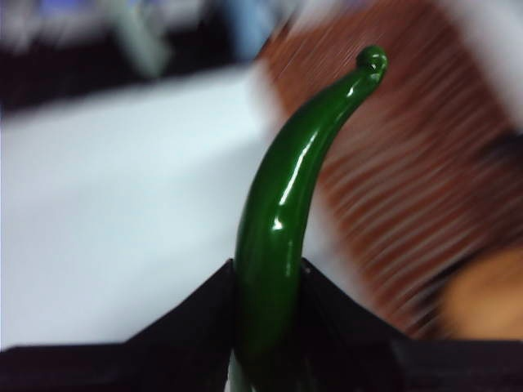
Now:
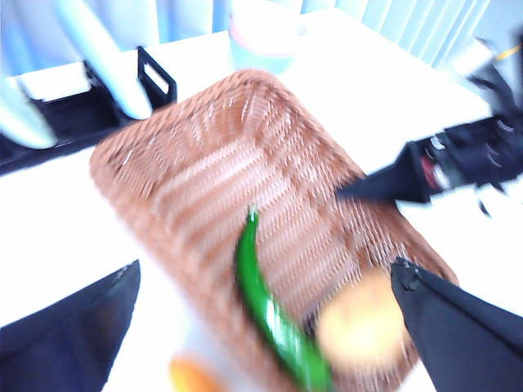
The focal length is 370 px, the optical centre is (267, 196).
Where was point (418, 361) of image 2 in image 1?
on the gripper
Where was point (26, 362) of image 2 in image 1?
on the gripper
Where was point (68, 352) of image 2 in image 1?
on the gripper
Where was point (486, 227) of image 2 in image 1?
out of view
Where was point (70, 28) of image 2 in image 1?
out of view
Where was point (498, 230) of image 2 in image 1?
out of view
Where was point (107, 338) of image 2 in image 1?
on the gripper
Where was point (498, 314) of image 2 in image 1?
on the gripper
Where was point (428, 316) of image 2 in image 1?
on the gripper
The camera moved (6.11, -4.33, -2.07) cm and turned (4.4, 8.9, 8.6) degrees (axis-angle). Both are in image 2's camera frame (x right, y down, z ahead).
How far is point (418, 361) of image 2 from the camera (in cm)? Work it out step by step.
Same point in image 1: it moves with the camera, so can't triangulate
Estimated depth ≈ 5.9 cm
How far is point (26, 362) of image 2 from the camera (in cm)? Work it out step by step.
Same point in image 1: it moves with the camera, so can't triangulate
Estimated depth ≈ 5.4 cm
